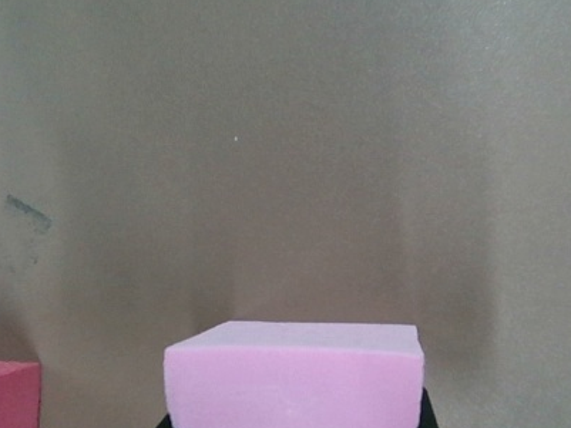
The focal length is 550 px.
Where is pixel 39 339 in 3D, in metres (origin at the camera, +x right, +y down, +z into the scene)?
(-0.086, 0.044, 0.202)

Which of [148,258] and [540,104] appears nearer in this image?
[540,104]

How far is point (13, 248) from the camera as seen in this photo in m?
0.207

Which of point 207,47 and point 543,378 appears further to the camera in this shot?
point 207,47

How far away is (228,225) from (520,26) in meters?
0.118

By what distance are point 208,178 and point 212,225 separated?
0.016 m

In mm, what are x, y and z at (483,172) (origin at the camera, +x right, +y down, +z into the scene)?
(65, -14, 175)

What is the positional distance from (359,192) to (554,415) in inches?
3.72

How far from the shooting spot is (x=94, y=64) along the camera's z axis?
0.676 ft

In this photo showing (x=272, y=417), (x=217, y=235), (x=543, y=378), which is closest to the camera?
(x=272, y=417)

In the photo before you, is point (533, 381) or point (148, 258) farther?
point (148, 258)

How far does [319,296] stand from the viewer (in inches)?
7.19

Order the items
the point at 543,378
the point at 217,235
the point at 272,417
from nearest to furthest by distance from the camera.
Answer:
1. the point at 272,417
2. the point at 543,378
3. the point at 217,235

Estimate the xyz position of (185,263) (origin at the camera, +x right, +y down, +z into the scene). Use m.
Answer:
(-0.034, 0.017, 0.193)

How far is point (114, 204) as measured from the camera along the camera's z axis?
0.200m

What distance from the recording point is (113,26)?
206mm

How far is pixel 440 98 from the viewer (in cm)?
18.0

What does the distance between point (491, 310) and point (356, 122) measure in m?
0.076

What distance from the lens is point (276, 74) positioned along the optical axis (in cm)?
19.2

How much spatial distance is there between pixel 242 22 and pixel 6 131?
95 millimetres

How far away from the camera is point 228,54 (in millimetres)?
196

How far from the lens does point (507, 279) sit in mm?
171

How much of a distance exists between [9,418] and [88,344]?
3.2cm
